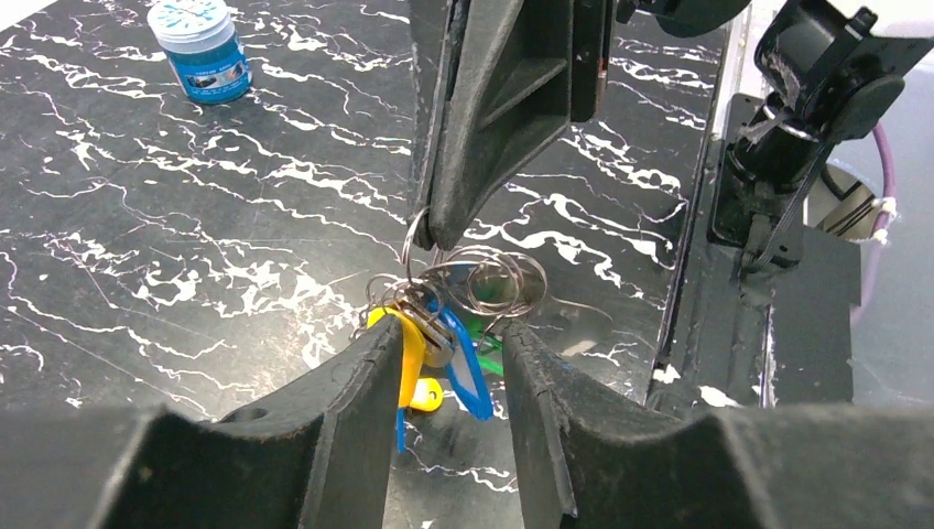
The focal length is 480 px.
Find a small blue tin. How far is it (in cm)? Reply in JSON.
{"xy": [193, 27], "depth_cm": 39.0}
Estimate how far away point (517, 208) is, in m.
0.386
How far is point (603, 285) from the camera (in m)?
0.350
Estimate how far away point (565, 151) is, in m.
0.426
